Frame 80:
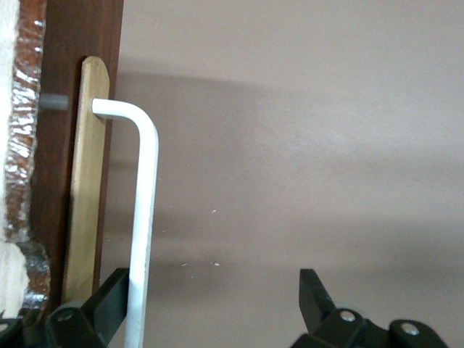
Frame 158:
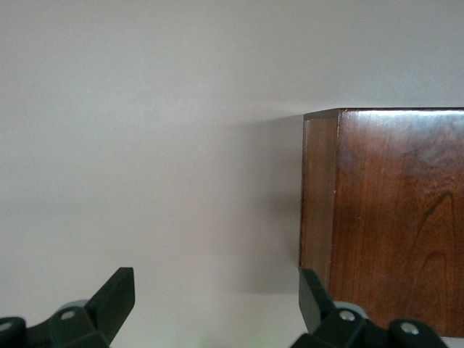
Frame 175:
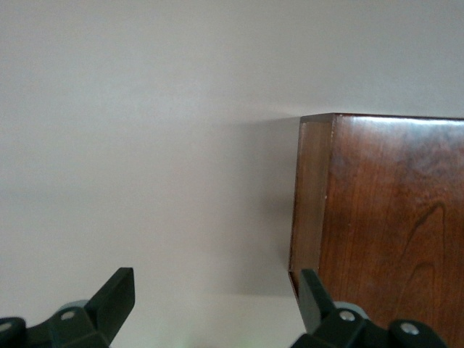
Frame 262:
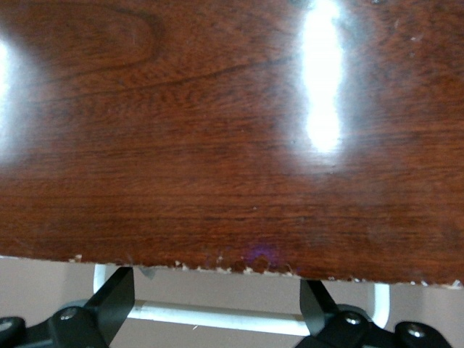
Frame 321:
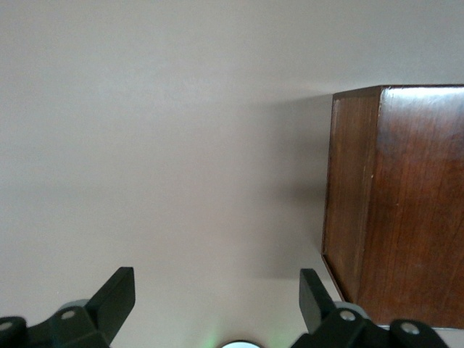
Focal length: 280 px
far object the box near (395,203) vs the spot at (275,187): spot at (275,187)
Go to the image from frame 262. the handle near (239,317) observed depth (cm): 16
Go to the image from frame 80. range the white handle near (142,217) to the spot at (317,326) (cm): 9
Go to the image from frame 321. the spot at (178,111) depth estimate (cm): 57
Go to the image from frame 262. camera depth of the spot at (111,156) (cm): 12
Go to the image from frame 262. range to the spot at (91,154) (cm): 12
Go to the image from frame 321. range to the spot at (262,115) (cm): 56
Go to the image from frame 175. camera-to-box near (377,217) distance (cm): 39
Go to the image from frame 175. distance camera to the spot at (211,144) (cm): 59
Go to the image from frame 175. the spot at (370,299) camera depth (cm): 41
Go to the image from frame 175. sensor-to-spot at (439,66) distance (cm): 55
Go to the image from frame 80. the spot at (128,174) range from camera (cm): 28
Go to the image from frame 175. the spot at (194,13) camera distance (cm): 54
